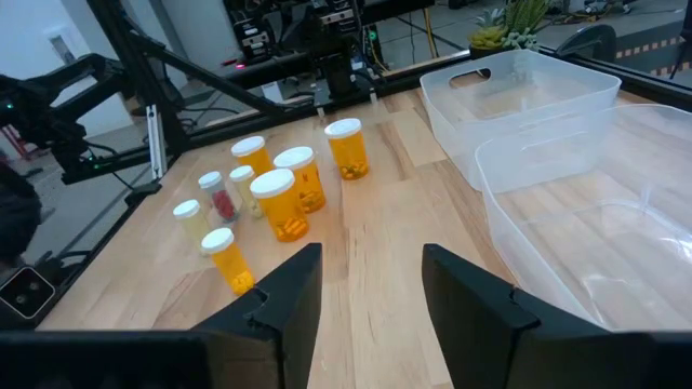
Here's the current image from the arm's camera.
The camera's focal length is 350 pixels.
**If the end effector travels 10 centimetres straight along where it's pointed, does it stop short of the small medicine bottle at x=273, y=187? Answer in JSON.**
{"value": true}

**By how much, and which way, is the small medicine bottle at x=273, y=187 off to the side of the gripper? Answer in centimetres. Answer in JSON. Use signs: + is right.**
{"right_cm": -7.9}

